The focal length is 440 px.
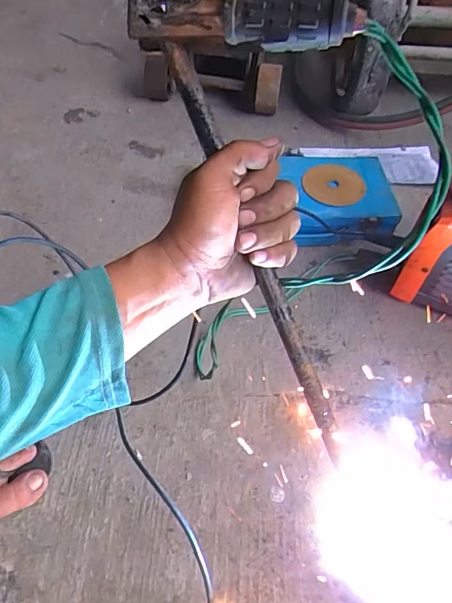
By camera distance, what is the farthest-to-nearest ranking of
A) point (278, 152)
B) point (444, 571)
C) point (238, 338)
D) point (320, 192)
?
point (320, 192), point (238, 338), point (444, 571), point (278, 152)

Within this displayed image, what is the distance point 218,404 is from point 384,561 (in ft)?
0.79

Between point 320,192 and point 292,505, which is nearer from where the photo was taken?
point 292,505

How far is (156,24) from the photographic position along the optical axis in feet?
0.94

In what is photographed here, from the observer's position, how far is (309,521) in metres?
0.47

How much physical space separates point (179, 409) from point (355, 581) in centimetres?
25.6

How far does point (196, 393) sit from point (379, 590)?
28.0 centimetres

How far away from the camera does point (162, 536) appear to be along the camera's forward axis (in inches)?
17.97

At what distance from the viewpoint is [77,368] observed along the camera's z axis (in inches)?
11.06

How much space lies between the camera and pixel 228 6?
273mm

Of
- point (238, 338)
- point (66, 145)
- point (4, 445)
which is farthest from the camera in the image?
point (66, 145)

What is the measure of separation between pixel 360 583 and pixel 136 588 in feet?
0.73

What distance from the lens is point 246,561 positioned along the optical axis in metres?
0.45

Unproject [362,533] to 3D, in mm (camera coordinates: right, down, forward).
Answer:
(146, 248, 474)

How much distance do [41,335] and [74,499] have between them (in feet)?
0.93

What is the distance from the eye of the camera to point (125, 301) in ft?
0.97

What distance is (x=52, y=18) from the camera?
110.0 centimetres

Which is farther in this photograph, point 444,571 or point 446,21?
point 446,21

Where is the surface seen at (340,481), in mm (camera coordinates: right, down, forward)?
(129, 204, 502)

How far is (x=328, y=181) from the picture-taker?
2.392 ft

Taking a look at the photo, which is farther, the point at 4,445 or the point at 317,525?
the point at 317,525

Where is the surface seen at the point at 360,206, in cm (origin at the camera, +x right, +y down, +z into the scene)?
(20.9, -14.7, 68.8)

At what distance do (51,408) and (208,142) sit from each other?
0.683 ft
